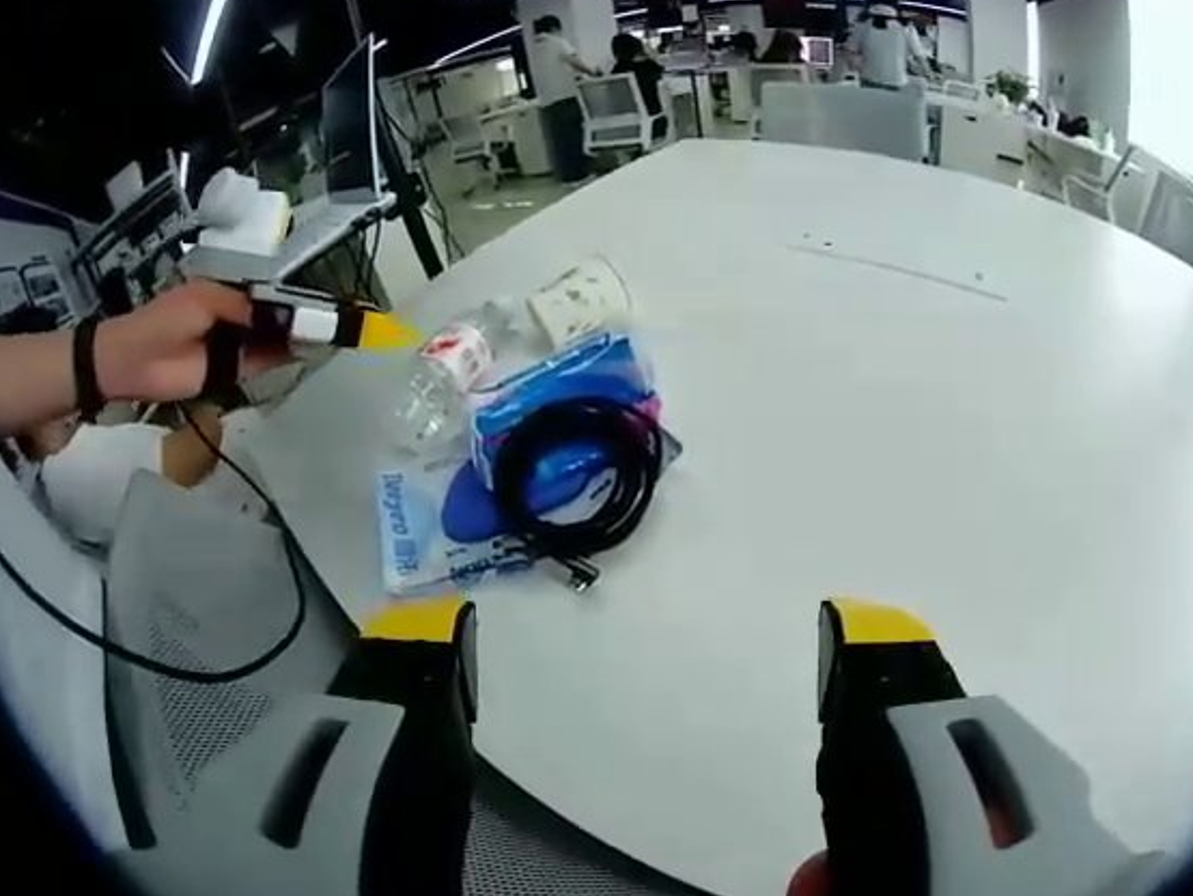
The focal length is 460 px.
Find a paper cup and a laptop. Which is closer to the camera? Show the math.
Paper cup: at (586, 302), depth ≈ 39.4 cm
Laptop: at (358, 190), depth ≈ 53.6 cm
Compare the depths: 39.4 < 53.6
Closer to the camera: paper cup
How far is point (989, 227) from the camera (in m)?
0.518
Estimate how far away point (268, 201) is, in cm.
20.7
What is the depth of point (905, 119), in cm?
81.9
